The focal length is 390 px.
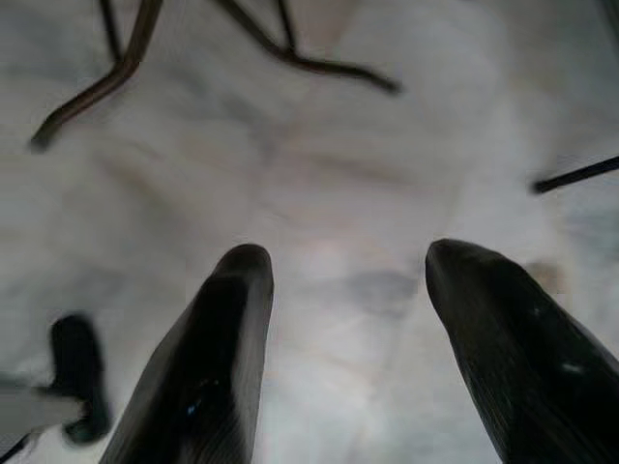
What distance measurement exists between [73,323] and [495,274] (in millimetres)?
669

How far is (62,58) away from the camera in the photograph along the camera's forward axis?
2.271 feet

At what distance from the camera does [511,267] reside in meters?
0.07

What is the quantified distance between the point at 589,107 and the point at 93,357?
105.1 cm

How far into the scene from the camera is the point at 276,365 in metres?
0.63

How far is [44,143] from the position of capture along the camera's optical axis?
0.65 metres

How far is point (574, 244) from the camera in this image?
0.78 m

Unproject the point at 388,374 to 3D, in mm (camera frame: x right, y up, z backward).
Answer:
(134, -245, -657)

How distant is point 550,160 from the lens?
802 millimetres

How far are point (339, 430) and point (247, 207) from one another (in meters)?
0.40

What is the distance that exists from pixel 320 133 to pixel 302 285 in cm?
28.7

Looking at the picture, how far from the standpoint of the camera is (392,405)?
0.65 metres

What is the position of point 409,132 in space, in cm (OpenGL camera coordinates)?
(19.9, 19.1, -76.7)

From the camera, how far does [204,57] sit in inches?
28.09

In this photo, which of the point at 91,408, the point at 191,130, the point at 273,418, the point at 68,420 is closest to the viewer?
the point at 68,420

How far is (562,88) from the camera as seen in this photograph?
32.05 inches

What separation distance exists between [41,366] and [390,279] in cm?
57.1

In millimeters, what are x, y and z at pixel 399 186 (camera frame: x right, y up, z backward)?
(175, 83, -749)

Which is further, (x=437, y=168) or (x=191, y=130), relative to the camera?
(x=437, y=168)

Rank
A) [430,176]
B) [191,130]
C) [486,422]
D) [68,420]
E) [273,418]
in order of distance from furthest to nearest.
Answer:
1. [430,176]
2. [191,130]
3. [273,418]
4. [68,420]
5. [486,422]

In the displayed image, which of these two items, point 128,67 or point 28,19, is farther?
point 28,19

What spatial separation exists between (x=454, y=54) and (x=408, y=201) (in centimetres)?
32.5
